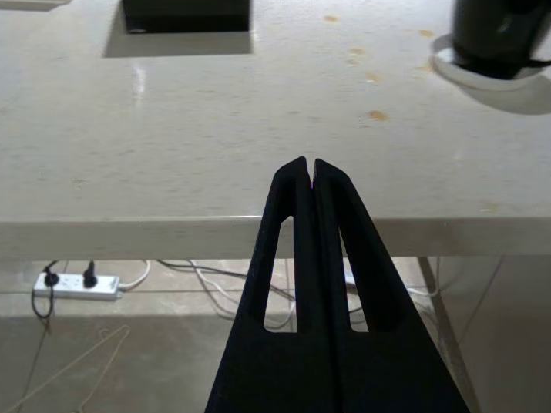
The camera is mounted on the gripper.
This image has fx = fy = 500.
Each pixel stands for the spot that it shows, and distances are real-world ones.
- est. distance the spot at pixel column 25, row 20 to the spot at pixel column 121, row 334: 0.866 meters.
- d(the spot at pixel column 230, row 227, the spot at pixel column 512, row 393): 0.821 meters.
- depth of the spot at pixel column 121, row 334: 1.226 meters.
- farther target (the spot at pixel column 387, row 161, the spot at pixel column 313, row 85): The spot at pixel column 313, row 85.
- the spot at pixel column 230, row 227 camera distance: 0.334 meters.
